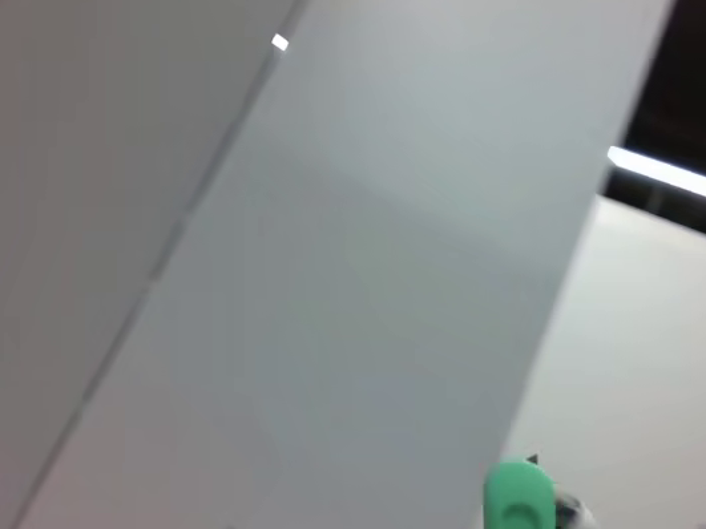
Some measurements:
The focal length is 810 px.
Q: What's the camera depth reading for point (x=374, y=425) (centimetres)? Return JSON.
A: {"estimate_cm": 80.3}
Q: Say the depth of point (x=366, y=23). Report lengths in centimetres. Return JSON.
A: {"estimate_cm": 96.5}
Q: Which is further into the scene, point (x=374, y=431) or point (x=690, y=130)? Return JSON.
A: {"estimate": "point (x=690, y=130)"}
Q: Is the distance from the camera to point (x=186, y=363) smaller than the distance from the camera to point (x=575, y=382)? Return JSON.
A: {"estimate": true}
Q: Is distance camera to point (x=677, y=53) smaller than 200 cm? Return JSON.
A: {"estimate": false}
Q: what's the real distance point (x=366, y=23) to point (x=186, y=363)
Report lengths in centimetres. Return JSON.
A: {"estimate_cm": 45.3}
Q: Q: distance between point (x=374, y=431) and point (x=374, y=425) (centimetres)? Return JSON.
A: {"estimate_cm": 0.5}
